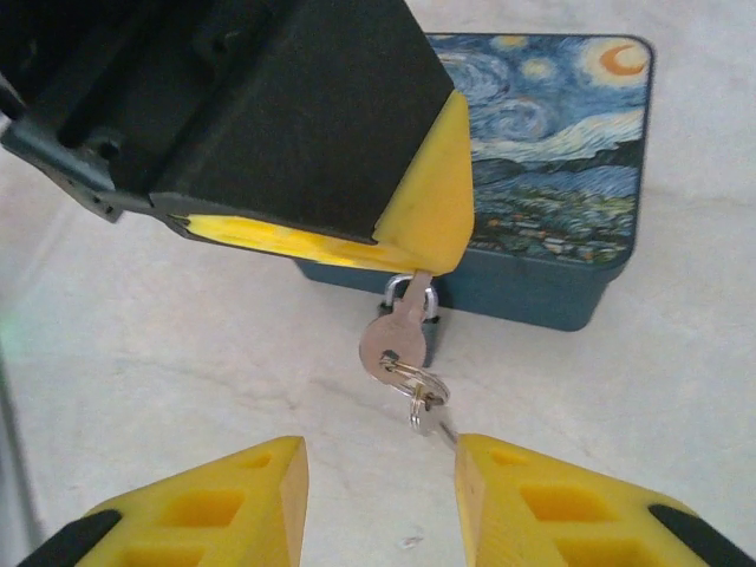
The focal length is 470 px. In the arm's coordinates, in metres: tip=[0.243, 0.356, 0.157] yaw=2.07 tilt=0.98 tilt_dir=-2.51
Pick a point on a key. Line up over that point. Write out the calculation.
Key: at (386, 343)
Spot straight below the gripper: (438, 506)
Gap right in the picture ~ 0.002 m
Gap up in the picture ~ 0.026 m
Picture right, in the arm's axes = (cos(yaw), sin(yaw)) = (cos(2.07), sin(2.07)) = (-0.479, 0.878)
Picture up, in the arm's axes = (-sin(yaw), cos(yaw)) = (-0.878, -0.479)
Move = gap right * picture right + gap up * picture up = 0.002 * (-0.479, 0.878) + 0.026 * (-0.878, -0.479) = (-0.024, -0.011) m
Goal = tip + move = (0.243, 0.356) + (-0.024, -0.011) = (0.219, 0.345) m
Length of the move = sqrt((-0.024)**2 + (-0.011)**2) = 0.026 m
Lined up before the move (within 0.02 m)? 0.026 >= 0.02, so no
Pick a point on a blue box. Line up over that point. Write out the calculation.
Blue box: at (555, 165)
Spot straight below the gripper: (438, 506)
Gap right in the picture ~ 0.065 m
Gap up in the picture ~ 0.124 m
Picture right, in the arm's axes = (cos(yaw), sin(yaw)) = (cos(2.07), sin(2.07)) = (-0.479, 0.878)
Picture up, in the arm's axes = (-sin(yaw), cos(yaw)) = (-0.878, -0.479)
Move = gap right * picture right + gap up * picture up = 0.065 * (-0.479, 0.878) + 0.124 * (-0.878, -0.479) = (-0.140, -0.002) m
Goal = tip + move = (0.243, 0.356) + (-0.140, -0.002) = (0.103, 0.354) m
Length of the move = sqrt((-0.140)**2 + (-0.002)**2) = 0.140 m
Lined up before the move (within 0.02 m)? 0.140 >= 0.02, so no
